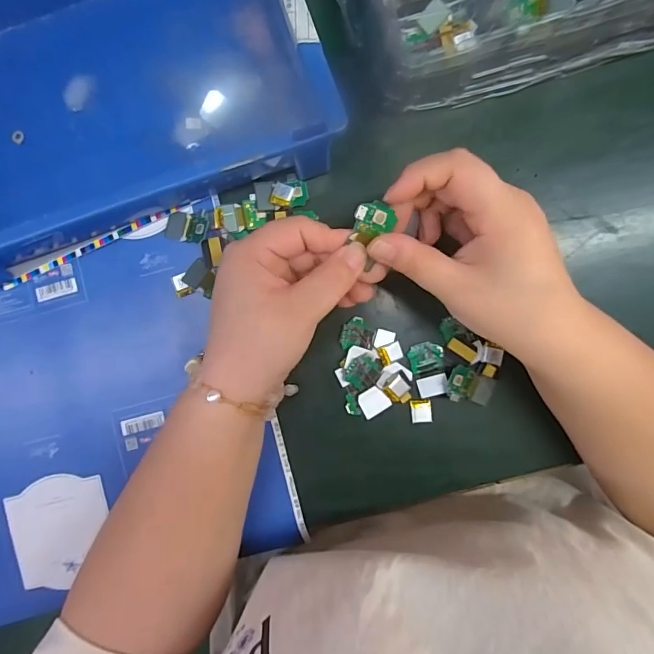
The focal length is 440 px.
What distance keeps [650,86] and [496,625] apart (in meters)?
0.376

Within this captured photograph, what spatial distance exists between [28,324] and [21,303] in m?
0.018

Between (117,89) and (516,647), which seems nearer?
(516,647)

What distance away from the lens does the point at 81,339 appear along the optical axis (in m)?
0.328

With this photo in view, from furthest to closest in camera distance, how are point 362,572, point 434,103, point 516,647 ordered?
point 434,103, point 362,572, point 516,647

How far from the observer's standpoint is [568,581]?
0.720ft

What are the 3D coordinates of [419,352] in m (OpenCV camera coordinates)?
(0.066, 0.015, 0.330)

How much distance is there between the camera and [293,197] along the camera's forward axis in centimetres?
31.8

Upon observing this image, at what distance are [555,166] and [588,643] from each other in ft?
0.939

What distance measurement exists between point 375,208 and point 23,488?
0.334 m

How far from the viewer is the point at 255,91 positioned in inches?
11.95

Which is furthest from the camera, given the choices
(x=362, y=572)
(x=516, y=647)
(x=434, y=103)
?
(x=434, y=103)

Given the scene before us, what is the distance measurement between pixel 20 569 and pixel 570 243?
0.479 metres

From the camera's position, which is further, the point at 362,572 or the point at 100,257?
the point at 100,257

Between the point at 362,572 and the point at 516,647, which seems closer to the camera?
the point at 516,647

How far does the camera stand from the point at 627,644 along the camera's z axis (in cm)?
19.5

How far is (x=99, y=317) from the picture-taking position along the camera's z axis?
33.0cm

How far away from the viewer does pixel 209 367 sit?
0.842ft

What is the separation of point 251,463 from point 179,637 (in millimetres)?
108

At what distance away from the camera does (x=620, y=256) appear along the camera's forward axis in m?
0.332

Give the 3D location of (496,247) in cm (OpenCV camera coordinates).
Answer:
(8.4, -4.3, 22.2)

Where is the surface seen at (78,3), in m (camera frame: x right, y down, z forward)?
(-0.199, -0.259, 0.311)

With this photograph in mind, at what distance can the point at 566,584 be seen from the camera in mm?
217
